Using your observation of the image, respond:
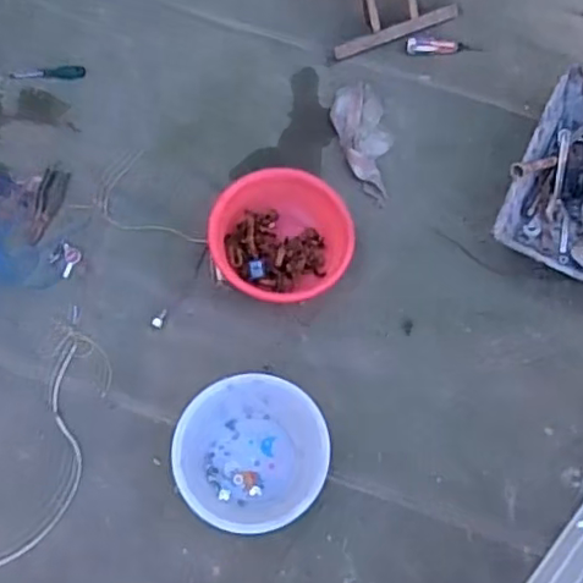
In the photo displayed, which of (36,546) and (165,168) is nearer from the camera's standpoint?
(36,546)

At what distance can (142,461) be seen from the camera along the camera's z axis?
1229mm

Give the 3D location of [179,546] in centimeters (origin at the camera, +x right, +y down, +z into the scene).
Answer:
(-18.3, 41.7, 119.7)

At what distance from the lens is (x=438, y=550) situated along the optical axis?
116.1 cm

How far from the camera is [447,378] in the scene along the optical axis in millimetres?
1276

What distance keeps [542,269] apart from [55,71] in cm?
102.5

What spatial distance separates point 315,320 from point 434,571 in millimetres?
461

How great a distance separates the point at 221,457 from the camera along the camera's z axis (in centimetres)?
123.9

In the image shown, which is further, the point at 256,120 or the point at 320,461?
the point at 256,120

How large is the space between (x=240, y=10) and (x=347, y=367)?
0.792m

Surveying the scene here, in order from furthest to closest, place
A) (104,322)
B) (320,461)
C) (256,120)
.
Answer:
(256,120), (104,322), (320,461)

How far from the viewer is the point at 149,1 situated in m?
1.502

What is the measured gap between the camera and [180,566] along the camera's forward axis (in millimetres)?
1186

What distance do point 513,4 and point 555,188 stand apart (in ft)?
1.566

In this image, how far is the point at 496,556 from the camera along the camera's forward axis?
113.3 centimetres

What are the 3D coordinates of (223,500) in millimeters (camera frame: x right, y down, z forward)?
(-113, 347, 1213)

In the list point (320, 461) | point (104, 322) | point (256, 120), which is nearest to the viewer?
point (320, 461)

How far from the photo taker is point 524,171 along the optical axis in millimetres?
1345

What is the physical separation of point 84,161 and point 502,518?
38.95 inches

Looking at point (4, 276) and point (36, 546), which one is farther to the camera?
point (4, 276)

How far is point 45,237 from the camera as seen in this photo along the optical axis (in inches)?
53.15

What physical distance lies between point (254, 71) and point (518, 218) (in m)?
0.605

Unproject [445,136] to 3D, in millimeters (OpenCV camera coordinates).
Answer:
(313, -315, 1463)
